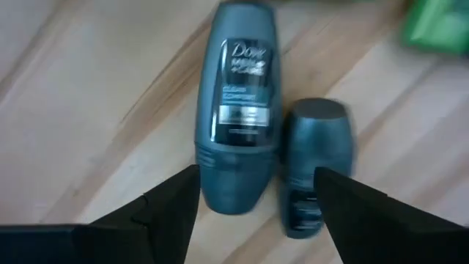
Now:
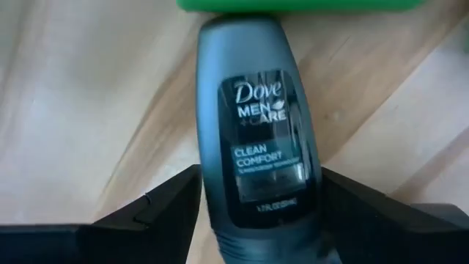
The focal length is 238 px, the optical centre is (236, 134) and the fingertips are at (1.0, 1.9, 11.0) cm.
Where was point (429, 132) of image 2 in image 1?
[374, 99]
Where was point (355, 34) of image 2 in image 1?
[332, 22]
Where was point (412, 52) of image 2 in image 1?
[366, 40]
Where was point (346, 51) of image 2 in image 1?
[325, 33]
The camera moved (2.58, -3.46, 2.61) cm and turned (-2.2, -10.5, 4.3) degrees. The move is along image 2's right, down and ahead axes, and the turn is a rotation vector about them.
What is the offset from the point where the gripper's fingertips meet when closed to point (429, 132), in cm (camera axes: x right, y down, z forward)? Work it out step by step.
Same point in image 1: (374, 99)
Lens distortion: small
Without the rotation = (374, 99) rotated by (2.2, 10.5, -4.3) degrees = (437, 70)
Shift in y = 70 - 132 = -62 px
Pixels from centre = 70 - 134 = -64 px
Depth = (focal length * move down - pixels from centre * move ahead) / shift = (238 * (-3.46) - (-64) * 2.61) / (-62) = (-823.48 - (-167.04)) / (-62) = -656.44 / (-62) = 10.6 cm
Right of the camera = (x - centre x) * depth / focal length = (429 - 236) * 10.6 / 238 = 8.6 cm
Down from the camera = (y - centre y) * depth / focal length = (132 - 134) * 10.6 / 238 = -0.1 cm
Offset = (right, down, depth) - fingertips = (8.6, -0.1, 10.6) - (1.0, 1.9, 11.0) = (7.6, -2.0, -0.4) cm
If I closed now, would that point be between the fingertips? no
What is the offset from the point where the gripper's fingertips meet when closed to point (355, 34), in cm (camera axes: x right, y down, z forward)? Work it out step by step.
Same point in image 1: (332, 22)
Lens distortion: small
Without the rotation = (332, 22) rotated by (2.2, 10.5, -4.3) degrees = (380, -10)
Shift in y = -10 - 34 = -44 px
Pixels from centre = -10 - 134 = -144 px
Depth = (focal length * move down - pixels from centre * move ahead) / shift = (238 * (-3.46) - (-144) * 2.61) / (-44) = (-823.48 - (-375.84)) / (-44) = -447.64 / (-44) = 10.2 cm
Right of the camera = (x - centre x) * depth / focal length = (355 - 236) * 10.2 / 238 = 5.1 cm
Down from the camera = (y - centre y) * depth / focal length = (34 - 134) * 10.2 / 238 = -4.3 cm
Offset = (right, down, depth) - fingertips = (5.1, -4.3, 10.2) - (1.0, 1.9, 11.0) = (4.1, -6.2, -0.8) cm
If I closed now, would that point be between the fingertips? no
